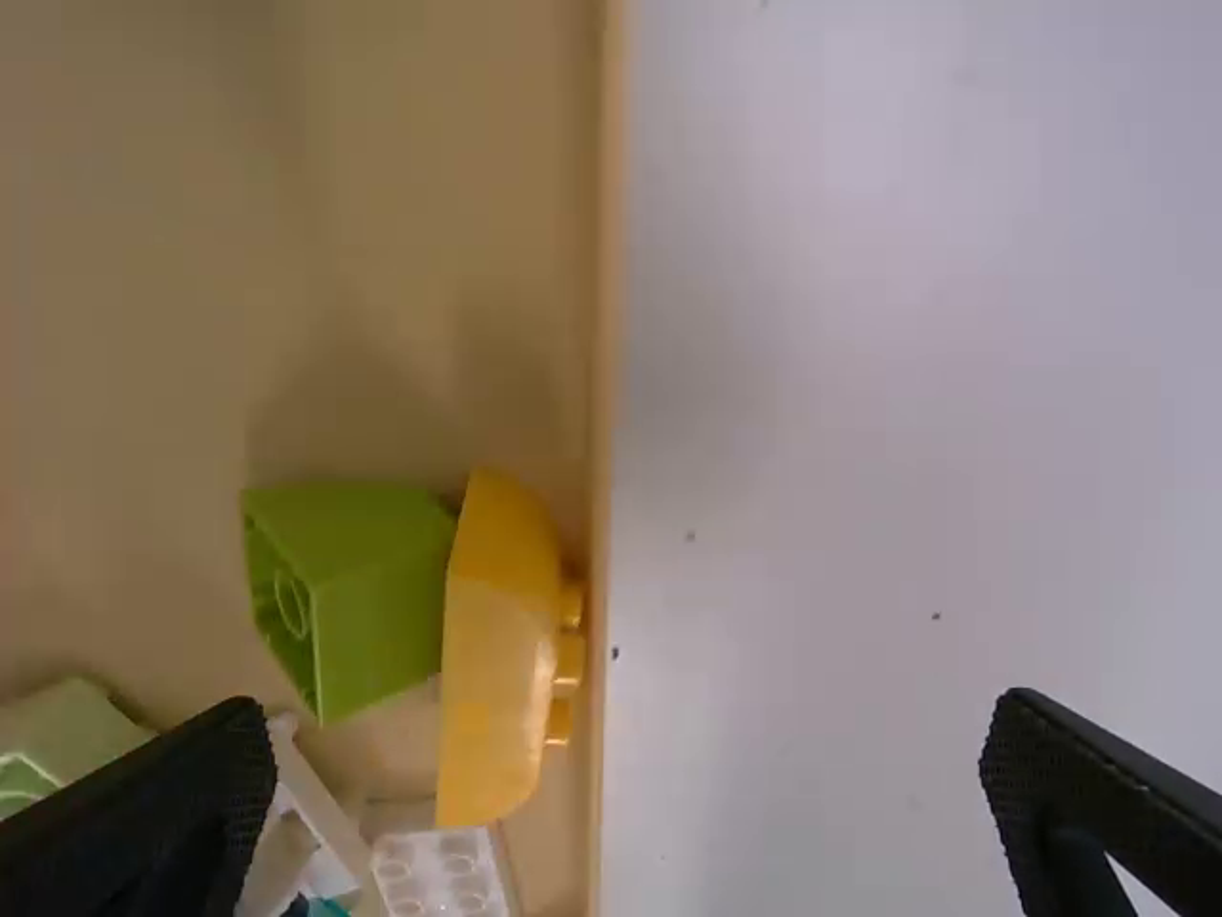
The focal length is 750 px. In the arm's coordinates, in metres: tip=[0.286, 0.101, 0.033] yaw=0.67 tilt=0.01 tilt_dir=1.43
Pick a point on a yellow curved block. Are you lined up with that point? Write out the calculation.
Yellow curved block: at (499, 660)
Where the gripper would land: (627, 502)
Offset right in the picture ≈ -0.022 m
Offset up in the picture ≈ -0.012 m
Picture right, in the arm's axes = (cos(yaw), sin(yaw)) = (cos(0.67), sin(0.67)) = (0.784, 0.621)
Picture up, in the arm's axes = (-sin(yaw), cos(yaw)) = (-0.621, 0.784)
Move = offset right · picture right + offset up · picture up = -0.022 · (0.784, 0.621) + (-0.012) · (-0.621, 0.784) = (-0.010, -0.023) m
New position = tip + move = (0.286, 0.101) + (-0.010, -0.023) = (0.276, 0.078) m
Distance to move = √((-0.010)² + (-0.023)²) = 0.025 m
Lined up (within 0.02 m)? 0.025 ≥ 0.02, so no
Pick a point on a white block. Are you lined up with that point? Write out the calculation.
White block: at (436, 877)
Where the gripper would land: (627, 502)
Offset right in the picture ≈ -0.051 m
Offset up in the picture ≈ -0.108 m
Picture right, in the arm's axes = (cos(yaw), sin(yaw)) = (cos(0.67), sin(0.67)) = (0.784, 0.621)
Picture up, in the arm's axes = (-sin(yaw), cos(yaw)) = (-0.621, 0.784)
Move = offset right · picture right + offset up · picture up = -0.051 · (0.784, 0.621) + (-0.108) · (-0.621, 0.784) = (0.027, -0.116) m
New position = tip + move = (0.286, 0.101) + (0.027, -0.116) = (0.313, -0.015) m
Distance to move = √(0.027² + (-0.116)²) = 0.119 m
Lined up (within 0.02 m)? 0.119 ≥ 0.02, so no
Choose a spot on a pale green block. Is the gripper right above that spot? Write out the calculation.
Pale green block: at (67, 742)
Where the gripper would land: (627, 502)
Offset right in the picture ≈ -0.113 m
Offset up in the picture ≈ -0.041 m
Picture right, in the arm's axes = (cos(yaw), sin(yaw)) = (cos(0.67), sin(0.67)) = (0.784, 0.621)
Picture up, in the arm's axes = (-sin(yaw), cos(yaw)) = (-0.621, 0.784)
Move = offset right · picture right + offset up · picture up = -0.113 · (0.784, 0.621) + (-0.041) · (-0.621, 0.784) = (-0.063, -0.102) m
New position = tip + move = (0.286, 0.101) + (-0.063, -0.102) = (0.223, -0.001) m
Distance to move = √((-0.063)² + (-0.102)²) = 0.120 m
Lined up (within 0.02 m)? 0.120 ≥ 0.02, so no
